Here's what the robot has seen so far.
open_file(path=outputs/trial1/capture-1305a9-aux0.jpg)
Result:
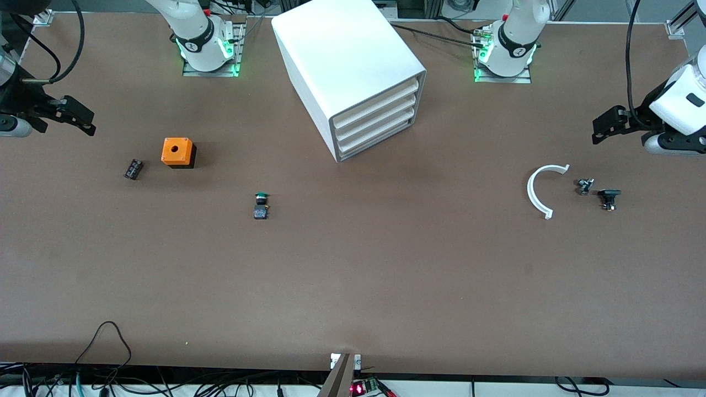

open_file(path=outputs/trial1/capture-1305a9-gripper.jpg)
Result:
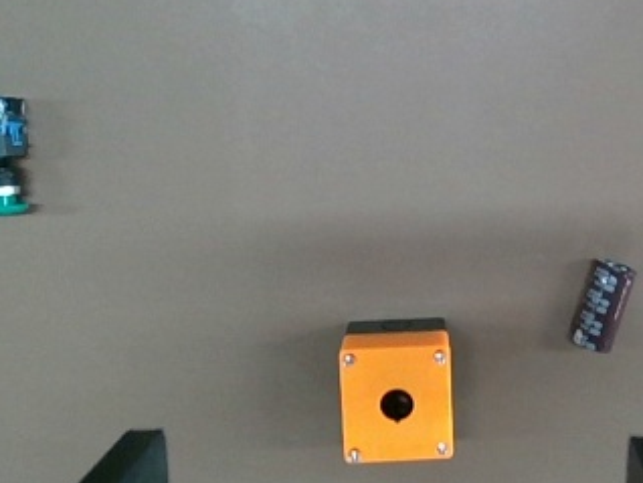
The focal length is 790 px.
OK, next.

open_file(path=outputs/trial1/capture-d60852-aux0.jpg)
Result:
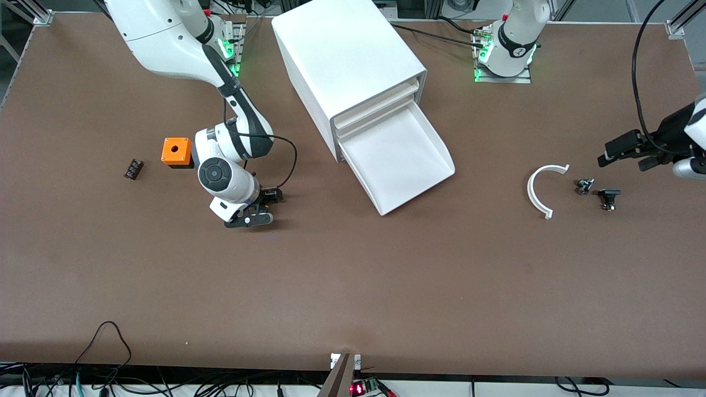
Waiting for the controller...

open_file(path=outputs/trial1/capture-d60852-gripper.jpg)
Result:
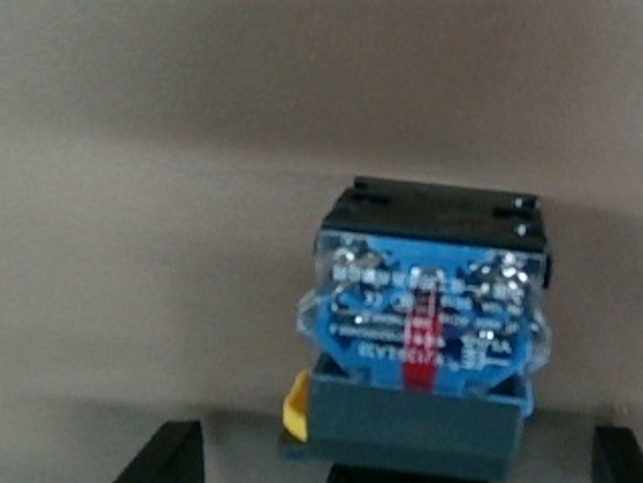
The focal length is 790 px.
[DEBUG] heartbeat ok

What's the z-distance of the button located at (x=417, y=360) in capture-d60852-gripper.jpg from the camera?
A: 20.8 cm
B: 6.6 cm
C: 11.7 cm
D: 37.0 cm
C
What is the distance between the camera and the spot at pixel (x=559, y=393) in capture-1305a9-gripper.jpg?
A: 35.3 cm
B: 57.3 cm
B
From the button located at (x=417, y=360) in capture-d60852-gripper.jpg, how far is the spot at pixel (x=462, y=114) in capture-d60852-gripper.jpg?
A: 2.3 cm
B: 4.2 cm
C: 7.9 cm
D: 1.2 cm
B
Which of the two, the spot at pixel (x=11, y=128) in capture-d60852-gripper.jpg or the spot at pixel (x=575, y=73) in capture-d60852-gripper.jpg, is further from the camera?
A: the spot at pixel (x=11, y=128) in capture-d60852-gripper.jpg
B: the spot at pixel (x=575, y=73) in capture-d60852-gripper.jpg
A
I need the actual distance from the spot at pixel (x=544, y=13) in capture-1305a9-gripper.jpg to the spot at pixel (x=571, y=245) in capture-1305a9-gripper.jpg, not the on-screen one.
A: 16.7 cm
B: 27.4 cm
A
